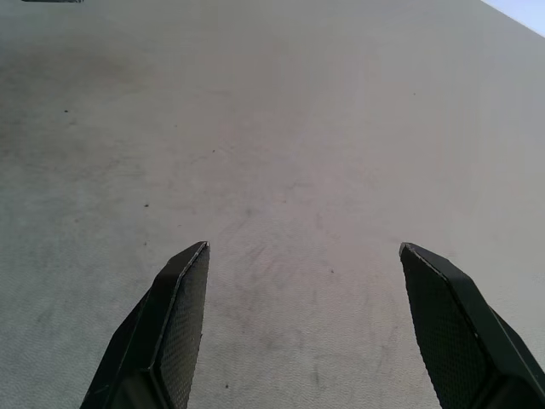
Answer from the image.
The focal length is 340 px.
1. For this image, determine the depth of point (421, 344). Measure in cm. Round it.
Approximately 9 cm
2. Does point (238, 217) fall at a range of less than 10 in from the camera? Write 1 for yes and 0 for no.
1
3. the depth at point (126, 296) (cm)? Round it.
Approximately 14 cm
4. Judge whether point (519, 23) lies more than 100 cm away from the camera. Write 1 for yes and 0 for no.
0
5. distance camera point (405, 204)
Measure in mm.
Approximately 209 mm
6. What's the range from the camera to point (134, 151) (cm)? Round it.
Approximately 19 cm
